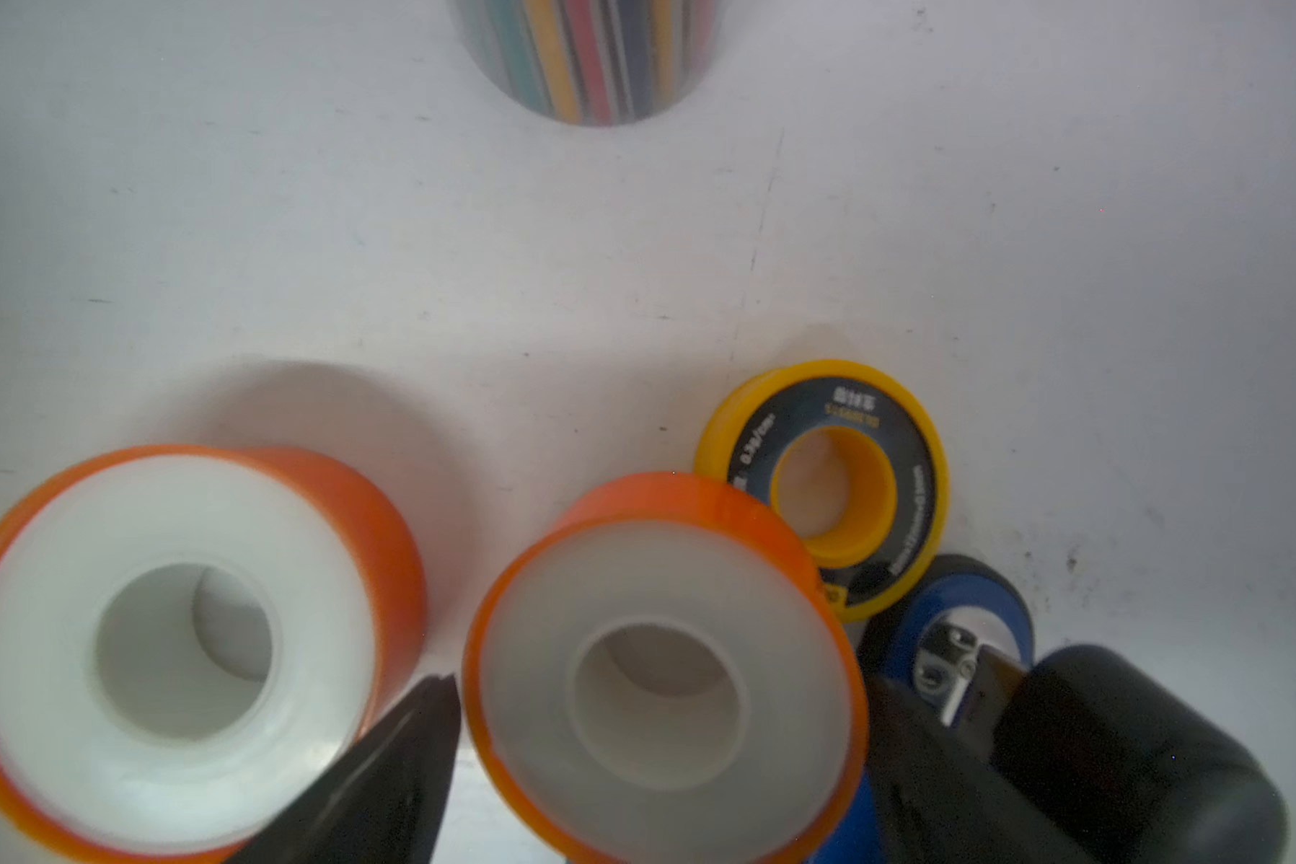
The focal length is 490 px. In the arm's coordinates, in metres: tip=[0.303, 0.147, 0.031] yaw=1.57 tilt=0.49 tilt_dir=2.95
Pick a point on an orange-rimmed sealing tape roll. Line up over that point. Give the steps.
Orange-rimmed sealing tape roll: pixel (143, 739)
Spot straight below the gripper: (642, 649)
Offset right in the image: about -0.094 m
Offset up in the image: about -0.003 m
Image right, in the arm's axes = (cos(yaw), sin(yaw)) = (cos(1.57), sin(1.57)) = (0.001, 1.000)
Image up, in the arm's axes = (-sin(yaw), cos(yaw)) = (-1.000, 0.001)
Move = offset right * image right + offset up * image up = -0.094 * (0.001, 1.000) + (-0.003) * (-1.000, 0.001) = (0.003, -0.094) m
Goal = tip + move = (0.303, 0.147) + (0.003, -0.094) = (0.306, 0.053) m
Length of the move = sqrt(0.003^2 + (-0.094)^2) = 0.094 m
Lined up already (within 0.02 m)? 0.094 >= 0.02, so no
